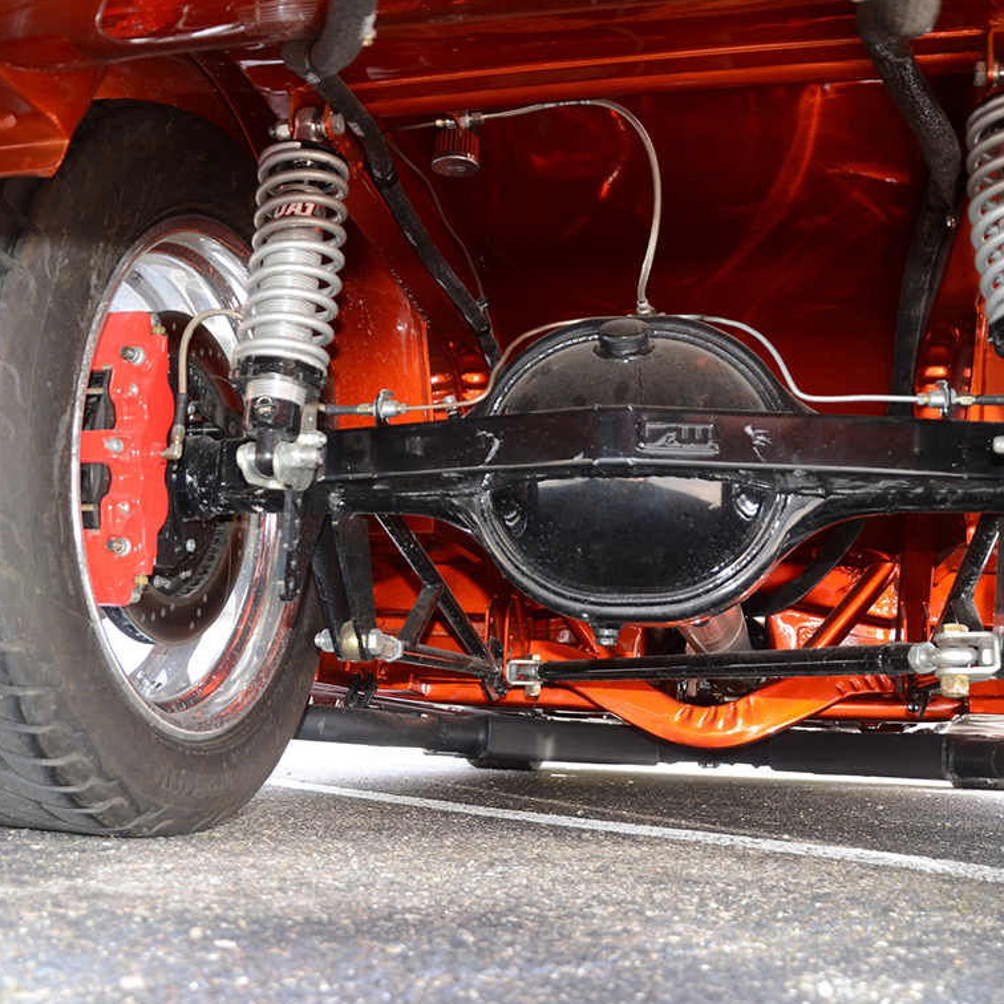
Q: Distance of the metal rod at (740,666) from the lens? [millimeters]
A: 1233 millimeters
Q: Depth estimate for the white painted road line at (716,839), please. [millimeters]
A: 1278 millimeters
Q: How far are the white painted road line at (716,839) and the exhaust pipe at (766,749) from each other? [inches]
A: 22.4 inches
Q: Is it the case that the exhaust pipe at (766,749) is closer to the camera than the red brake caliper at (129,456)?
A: no
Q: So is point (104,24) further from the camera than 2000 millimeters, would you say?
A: no
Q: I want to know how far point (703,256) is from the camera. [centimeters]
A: 147.2 centimeters
